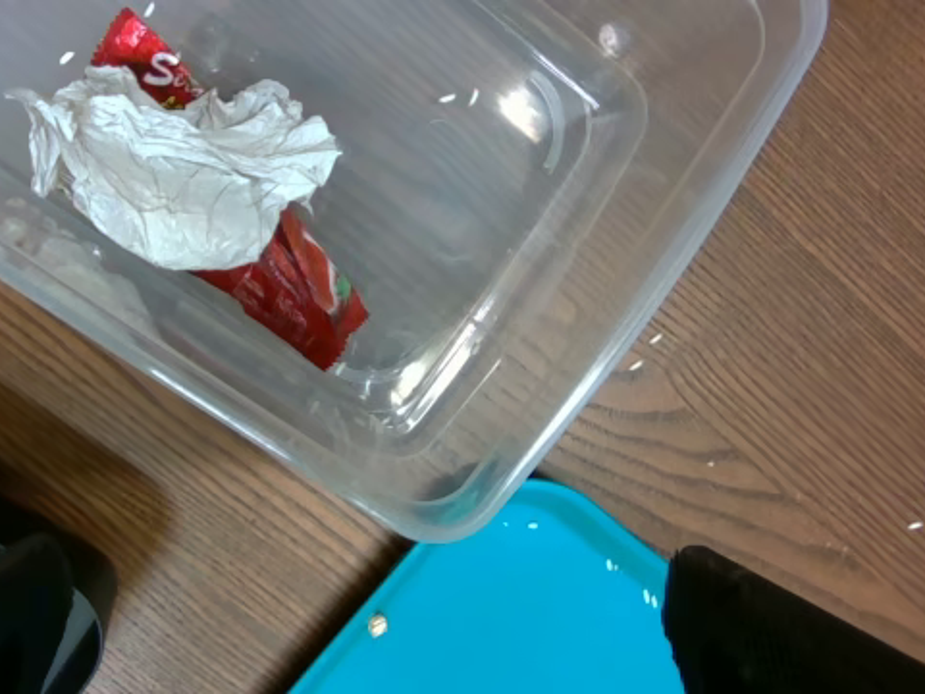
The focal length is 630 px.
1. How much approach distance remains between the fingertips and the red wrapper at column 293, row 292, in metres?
Roughly 0.142 m.
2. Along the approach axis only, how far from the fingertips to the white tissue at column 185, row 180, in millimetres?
132 mm or so.
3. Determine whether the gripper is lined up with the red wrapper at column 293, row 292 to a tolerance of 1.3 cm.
No.
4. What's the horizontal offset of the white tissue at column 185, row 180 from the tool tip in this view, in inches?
From here, 2.3 in to the left.
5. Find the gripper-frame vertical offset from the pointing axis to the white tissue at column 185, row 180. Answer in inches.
Shift 1.3 in up.
